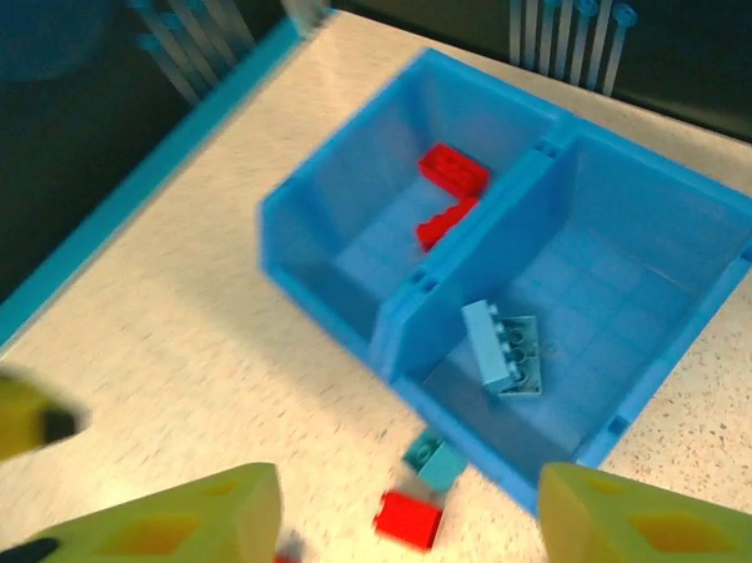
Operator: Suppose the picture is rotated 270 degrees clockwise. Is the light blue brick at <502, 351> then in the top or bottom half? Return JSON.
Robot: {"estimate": "top"}
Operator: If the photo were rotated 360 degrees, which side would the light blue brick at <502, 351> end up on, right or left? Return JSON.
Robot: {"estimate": "right"}
